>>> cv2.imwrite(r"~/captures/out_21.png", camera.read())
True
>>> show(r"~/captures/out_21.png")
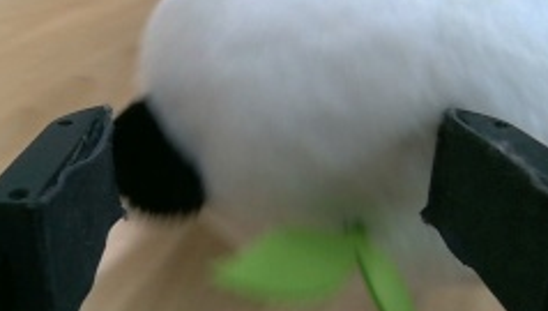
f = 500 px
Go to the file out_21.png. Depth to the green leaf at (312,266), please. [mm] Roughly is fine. 105
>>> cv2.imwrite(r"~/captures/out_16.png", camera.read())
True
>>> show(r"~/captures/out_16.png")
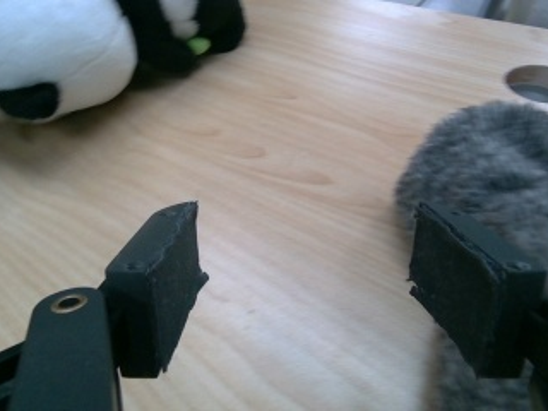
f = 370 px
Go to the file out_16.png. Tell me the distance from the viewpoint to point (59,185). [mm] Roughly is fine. 249
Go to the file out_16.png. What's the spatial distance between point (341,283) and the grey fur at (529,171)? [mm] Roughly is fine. 92
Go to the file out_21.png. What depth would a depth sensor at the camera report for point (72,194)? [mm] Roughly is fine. 76
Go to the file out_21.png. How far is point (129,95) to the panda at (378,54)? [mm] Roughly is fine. 193
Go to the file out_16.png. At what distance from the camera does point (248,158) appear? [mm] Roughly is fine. 247
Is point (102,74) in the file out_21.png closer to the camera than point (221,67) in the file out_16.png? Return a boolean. true
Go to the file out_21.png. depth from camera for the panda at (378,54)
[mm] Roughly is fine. 111
